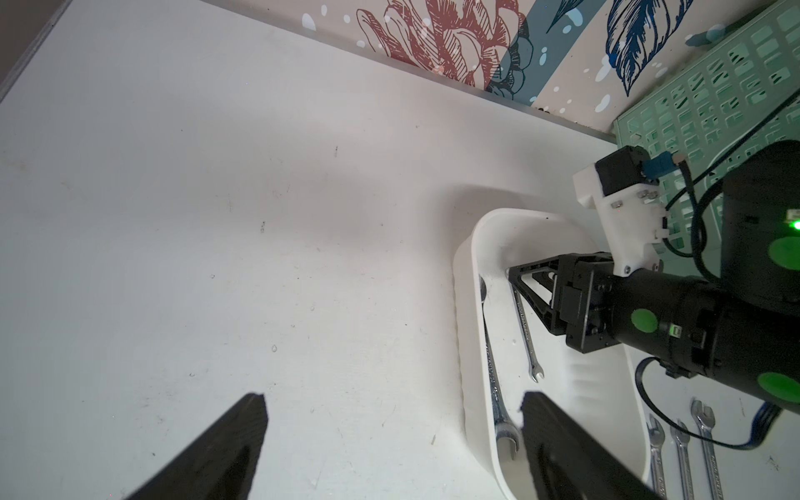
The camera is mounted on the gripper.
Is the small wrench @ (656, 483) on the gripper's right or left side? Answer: right
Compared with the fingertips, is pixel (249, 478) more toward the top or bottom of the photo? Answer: bottom
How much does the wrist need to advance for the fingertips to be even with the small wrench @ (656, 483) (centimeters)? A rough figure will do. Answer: 11
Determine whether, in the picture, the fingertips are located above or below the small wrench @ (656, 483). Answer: above
